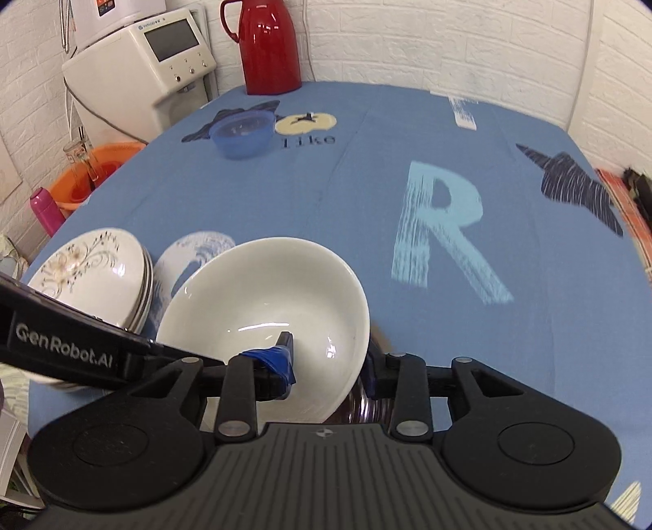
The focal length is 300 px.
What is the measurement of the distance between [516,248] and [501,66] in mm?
536

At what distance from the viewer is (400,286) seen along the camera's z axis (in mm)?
258

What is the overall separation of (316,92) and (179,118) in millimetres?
401

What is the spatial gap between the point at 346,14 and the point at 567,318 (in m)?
0.734

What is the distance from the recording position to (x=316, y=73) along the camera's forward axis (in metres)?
0.674

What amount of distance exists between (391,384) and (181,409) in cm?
6.6

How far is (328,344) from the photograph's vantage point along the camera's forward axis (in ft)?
0.460

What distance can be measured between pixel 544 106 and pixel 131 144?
43.68 inches

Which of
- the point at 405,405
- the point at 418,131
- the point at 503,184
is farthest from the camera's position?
the point at 418,131

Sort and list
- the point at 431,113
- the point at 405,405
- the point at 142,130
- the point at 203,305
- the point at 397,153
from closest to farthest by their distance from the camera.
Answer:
the point at 405,405 < the point at 203,305 < the point at 397,153 < the point at 431,113 < the point at 142,130

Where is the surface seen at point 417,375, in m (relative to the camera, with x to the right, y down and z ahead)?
(0.027, 0.033, 0.084)

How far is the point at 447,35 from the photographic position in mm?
500

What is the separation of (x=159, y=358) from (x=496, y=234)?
323 millimetres

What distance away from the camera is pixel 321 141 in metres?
0.438

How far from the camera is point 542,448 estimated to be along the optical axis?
0.132ft

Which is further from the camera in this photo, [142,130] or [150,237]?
[142,130]

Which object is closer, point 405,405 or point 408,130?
point 405,405

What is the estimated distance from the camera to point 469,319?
0.231 metres

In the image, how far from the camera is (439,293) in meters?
0.250

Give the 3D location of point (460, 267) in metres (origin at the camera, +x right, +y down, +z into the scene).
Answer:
(0.127, 0.002, 0.267)

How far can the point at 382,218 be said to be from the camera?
31.4cm

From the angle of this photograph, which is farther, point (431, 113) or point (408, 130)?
point (431, 113)

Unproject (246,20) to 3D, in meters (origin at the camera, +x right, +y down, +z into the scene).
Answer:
(-0.180, -0.556, 0.508)
